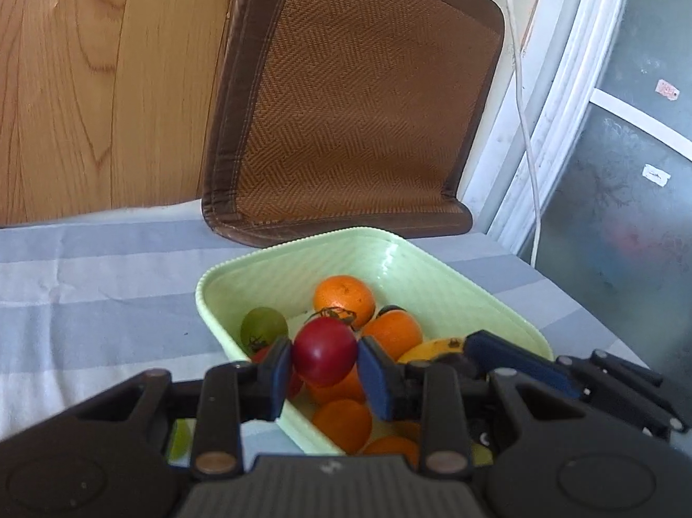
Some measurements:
In the camera's view, which way would the yellow fruit @ x=447, y=345 need to slide to line up with the small red fruit @ x=325, y=349: left or right? Answer: left
If the small red fruit @ x=325, y=349 rolls and bumps the yellow fruit @ x=447, y=345, does the yellow fruit @ x=447, y=345 get pushed right or left as the camera sees it? Answer: right
Suppose two copies of the striped cloth @ x=20, y=324 slid sideways at the same speed in opposite directions. Which way, left or right, is the one that exits the photo first going? Answer: left
